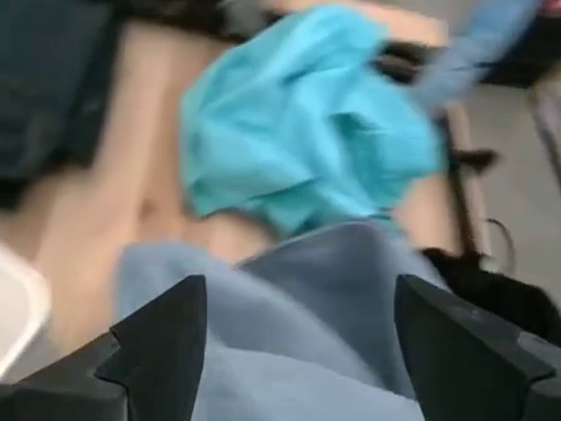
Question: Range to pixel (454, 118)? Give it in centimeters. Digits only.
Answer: 68.4

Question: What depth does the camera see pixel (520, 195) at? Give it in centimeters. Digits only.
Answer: 196.3

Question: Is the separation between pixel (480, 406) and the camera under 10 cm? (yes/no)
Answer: yes

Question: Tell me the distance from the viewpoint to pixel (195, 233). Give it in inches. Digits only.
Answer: 19.3

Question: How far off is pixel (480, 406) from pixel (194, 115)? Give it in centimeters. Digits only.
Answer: 47.9

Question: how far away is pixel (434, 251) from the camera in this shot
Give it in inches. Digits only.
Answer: 21.7

